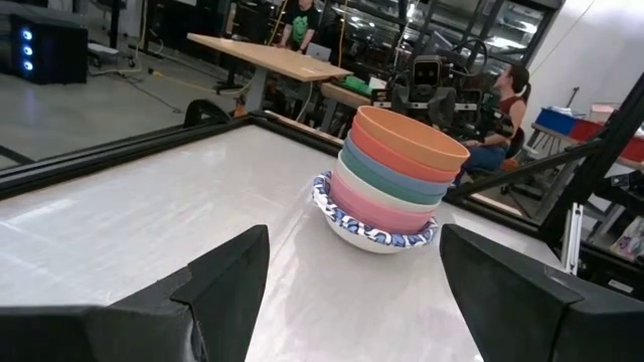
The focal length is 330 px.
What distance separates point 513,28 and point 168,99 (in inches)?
189.47

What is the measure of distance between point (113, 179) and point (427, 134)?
0.43 metres

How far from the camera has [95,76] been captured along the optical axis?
370.9 cm

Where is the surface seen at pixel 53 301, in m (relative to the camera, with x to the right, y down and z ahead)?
(-0.205, 0.088, 0.243)

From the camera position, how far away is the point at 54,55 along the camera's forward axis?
117.39 inches

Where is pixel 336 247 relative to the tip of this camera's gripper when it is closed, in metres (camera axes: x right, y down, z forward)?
(0.006, 0.066, 0.329)

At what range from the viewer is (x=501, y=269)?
0.07 m

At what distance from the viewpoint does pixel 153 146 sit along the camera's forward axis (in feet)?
1.67

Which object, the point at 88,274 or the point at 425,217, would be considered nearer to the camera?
the point at 88,274

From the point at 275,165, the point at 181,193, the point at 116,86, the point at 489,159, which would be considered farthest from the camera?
the point at 116,86

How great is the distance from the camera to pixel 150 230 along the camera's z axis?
1.150 feet

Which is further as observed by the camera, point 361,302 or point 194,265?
point 361,302

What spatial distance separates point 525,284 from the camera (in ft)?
0.22

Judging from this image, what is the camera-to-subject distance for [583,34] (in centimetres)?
439.9

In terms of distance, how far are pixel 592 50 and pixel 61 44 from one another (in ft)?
20.64

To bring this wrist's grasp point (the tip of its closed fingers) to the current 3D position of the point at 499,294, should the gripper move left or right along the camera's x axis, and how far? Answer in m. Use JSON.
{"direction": "right", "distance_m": 0.031}

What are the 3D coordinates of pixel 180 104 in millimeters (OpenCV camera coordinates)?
(-1697, -949, 3818)

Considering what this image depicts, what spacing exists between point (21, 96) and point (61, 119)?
518 millimetres

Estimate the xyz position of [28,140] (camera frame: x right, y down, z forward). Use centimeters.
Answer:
(-187.9, -28.1, 204.3)

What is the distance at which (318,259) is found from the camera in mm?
401

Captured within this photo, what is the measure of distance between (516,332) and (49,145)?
8.907 feet

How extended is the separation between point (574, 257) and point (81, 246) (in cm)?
83.2

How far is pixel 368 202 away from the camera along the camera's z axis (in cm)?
40.0

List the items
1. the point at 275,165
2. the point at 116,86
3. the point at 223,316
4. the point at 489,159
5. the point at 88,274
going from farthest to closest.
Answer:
the point at 116,86
the point at 489,159
the point at 275,165
the point at 88,274
the point at 223,316

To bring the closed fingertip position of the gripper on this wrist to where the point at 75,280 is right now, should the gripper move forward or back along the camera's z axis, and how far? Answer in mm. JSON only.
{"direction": "forward", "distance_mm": 157}

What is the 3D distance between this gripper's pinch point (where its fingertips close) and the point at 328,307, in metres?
0.25

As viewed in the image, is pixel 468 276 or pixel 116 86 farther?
pixel 116 86
